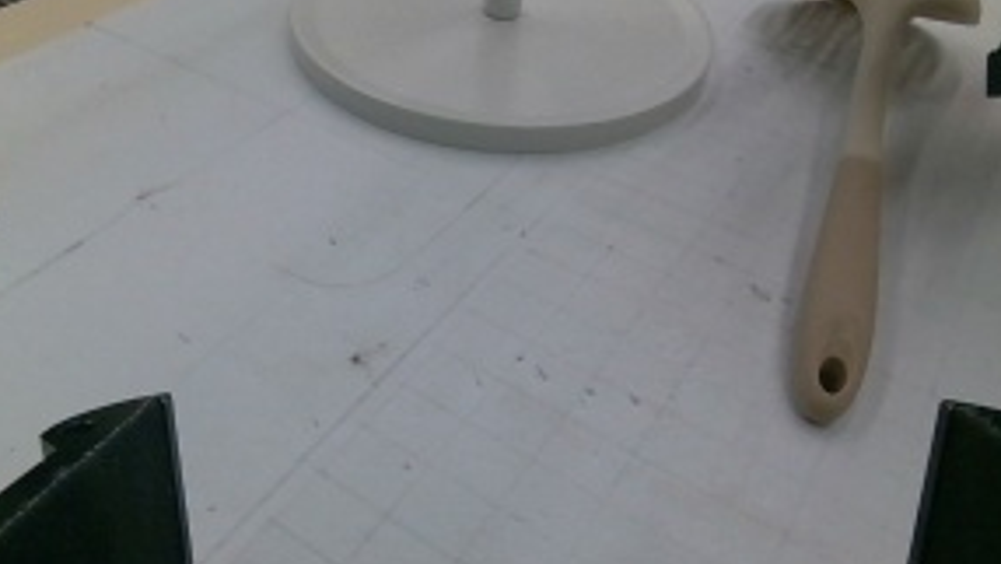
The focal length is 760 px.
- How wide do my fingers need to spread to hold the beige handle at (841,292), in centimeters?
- 2.3 cm, roughly.
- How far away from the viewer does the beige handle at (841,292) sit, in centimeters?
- Estimated at 25.5 cm.
